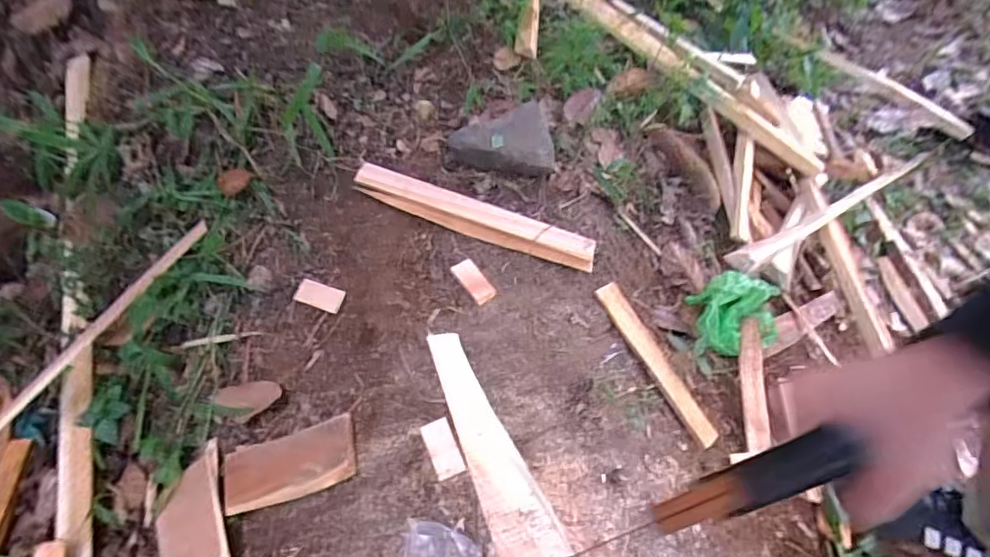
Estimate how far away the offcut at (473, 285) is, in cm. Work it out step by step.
Edge pixels: (458, 263), (489, 301)
Real size ~ 7.5 cm
Size in pixels = sqrt((489 - 458)**2 + (301 - 263)**2) = 49 px
Focal length ~ 530 px
Depth = focal length * real size / size in pixels = 530 * 7.5 / 49 = 81.1 cm
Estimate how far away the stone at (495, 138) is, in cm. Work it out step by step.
Edge pixels: (446, 143), (553, 143)
Real size ~ 18.1 cm
Size in pixels = 553 - 446 = 107 px
Depth = focal length * real size / size in pixels = 530 * 18.1 / 107 = 89.7 cm
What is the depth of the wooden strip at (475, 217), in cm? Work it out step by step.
Edge pixels: (354, 176), (594, 259)
Real size ~ 40.8 cm
Size in pixels = sqrt((594 - 354)**2 + (259 - 176)**2) = 254 px
Depth = focal length * real size / size in pixels = 530 * 40.8 / 254 = 85.1 cm
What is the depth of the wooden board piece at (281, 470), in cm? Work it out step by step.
Edge pixels: (223, 487), (355, 445)
Real size ~ 18.4 cm
Size in pixels = sqrt((355 - 223)**2 + (487 - 445)**2) = 139 px
Depth = focal length * real size / size in pixels = 530 * 18.4 / 139 = 70.2 cm
